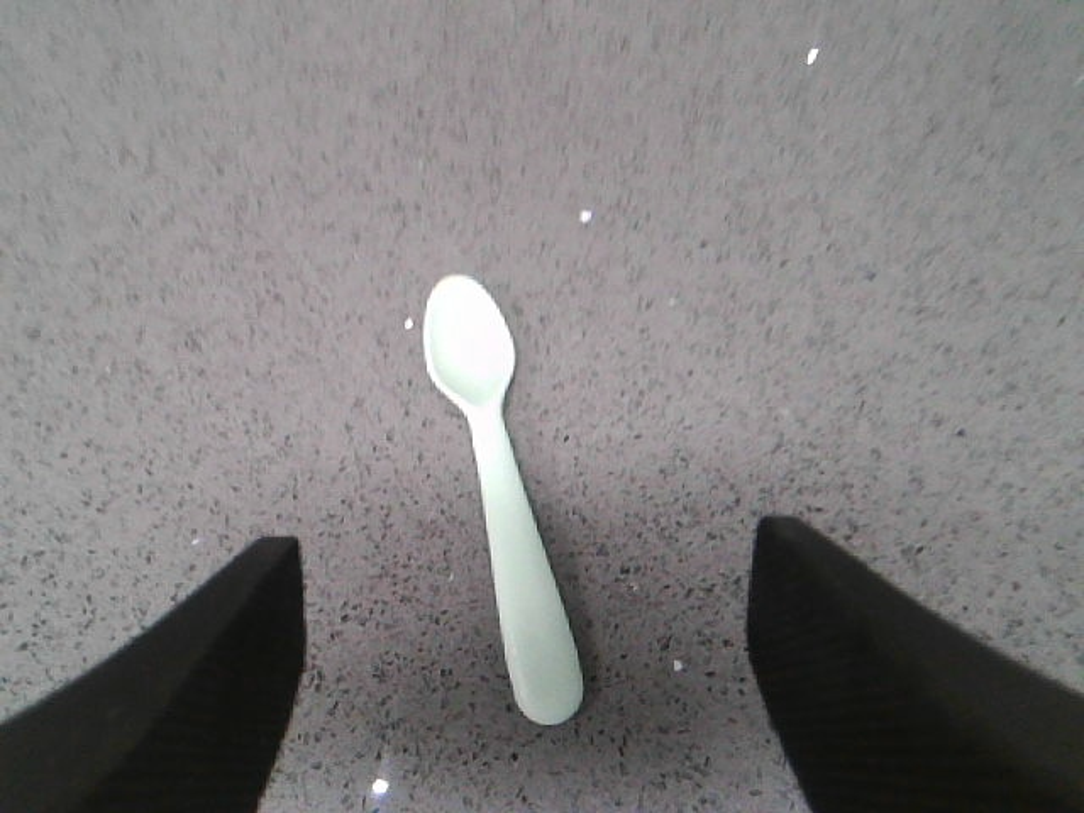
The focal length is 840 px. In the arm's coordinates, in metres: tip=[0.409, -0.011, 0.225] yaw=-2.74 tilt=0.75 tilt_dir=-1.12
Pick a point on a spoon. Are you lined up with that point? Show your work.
Spoon: pixel (464, 334)
Going straight down, the gripper lands at: (534, 649)
Error right in the image ≈ -0.025 m
Error up in the image ≈ 0.114 m
Image right, in the arm's axes = (cos(yaw), sin(yaw)) = (cos(-2.74), sin(-2.74)) = (-0.920, -0.391)
Image up, in the arm's axes = (-sin(yaw), cos(yaw)) = (0.391, -0.920)
Move = error right × image right + error up × image up = -0.025 × (-0.920, -0.391) + 0.114 × (0.391, -0.920) = (0.068, -0.095) m
Goal = tip + move = (0.409, -0.011) + (0.068, -0.095) = (0.477, -0.106) m
Length of the move = √(0.068² + (-0.095)²) = 0.117 m
Lined up (within 0.02 m)? 0.117 ≥ 0.02, so no
